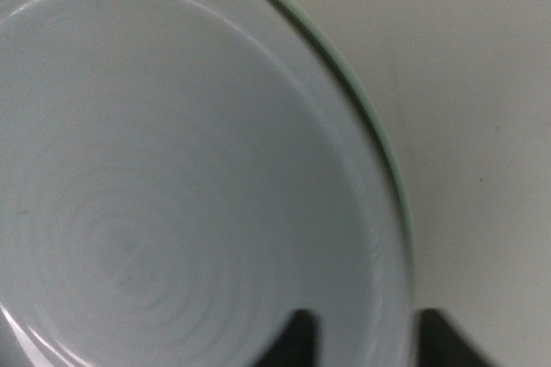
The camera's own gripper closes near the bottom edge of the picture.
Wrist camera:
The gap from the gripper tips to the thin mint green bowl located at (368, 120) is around 75mm.
